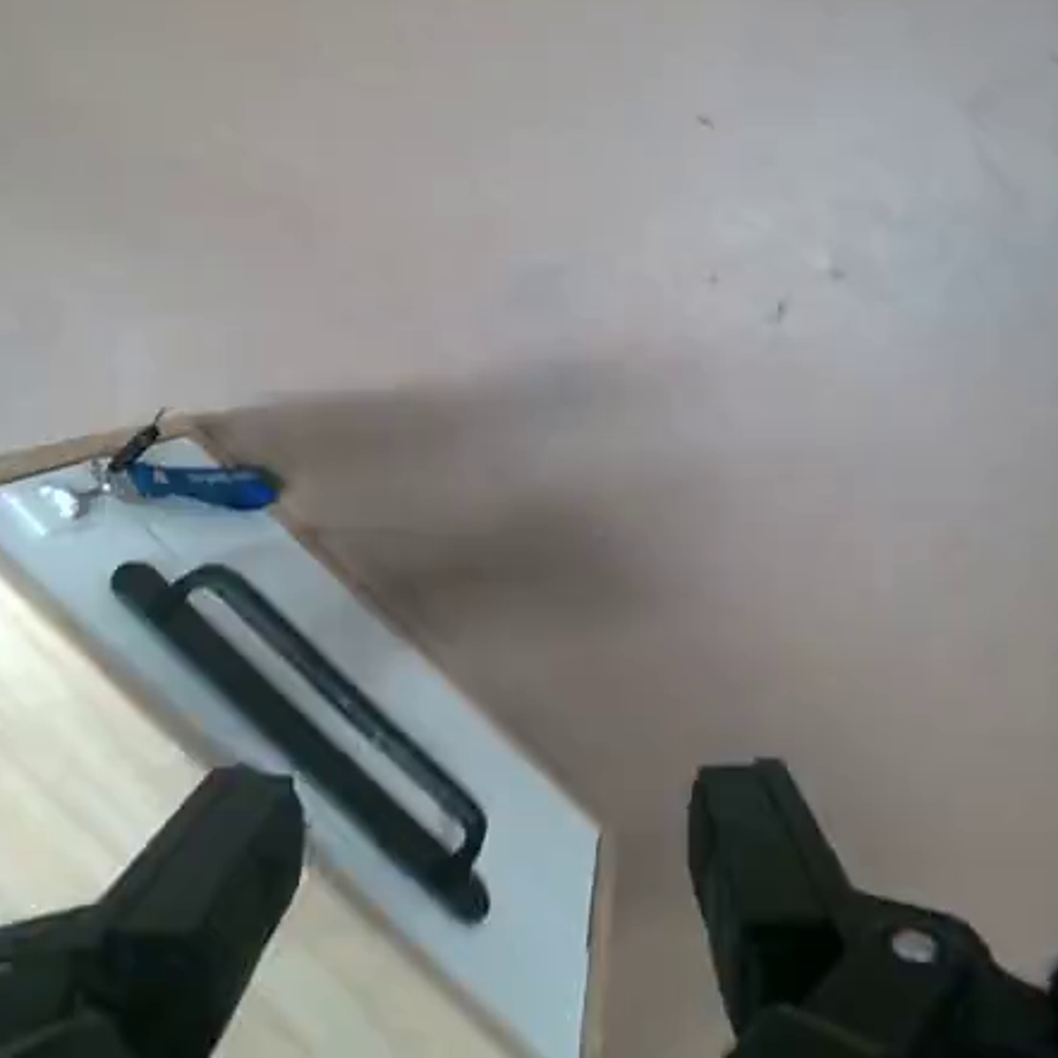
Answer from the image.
how wide would u say the black handle at [439, 867] is
Answer: The black handle at [439, 867]: about 3.8cm.
Estimate the camera's range to the black handle at [439, 867].
Answer: The camera is 37.7cm from the black handle at [439, 867].
what length is the black handle at [439, 867]
Answer: It's 16.6cm long.
